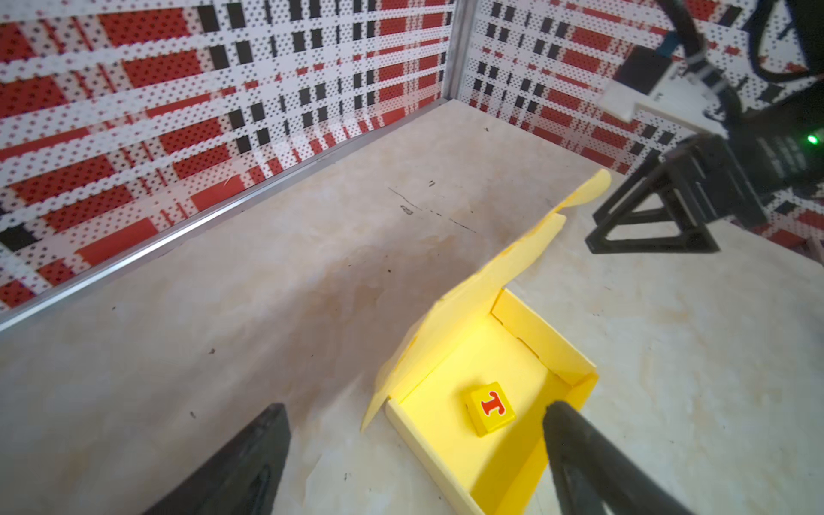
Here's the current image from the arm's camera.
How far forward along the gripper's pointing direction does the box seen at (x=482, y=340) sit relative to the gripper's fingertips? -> 16.7 centimetres
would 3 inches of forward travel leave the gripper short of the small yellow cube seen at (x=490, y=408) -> yes
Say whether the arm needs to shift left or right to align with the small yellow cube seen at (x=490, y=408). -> right
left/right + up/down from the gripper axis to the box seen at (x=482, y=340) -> right by 6.9 centimetres / down by 12.0 centimetres
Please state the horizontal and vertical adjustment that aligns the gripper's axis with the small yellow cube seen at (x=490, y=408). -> right by 6.1 centimetres / down by 12.4 centimetres
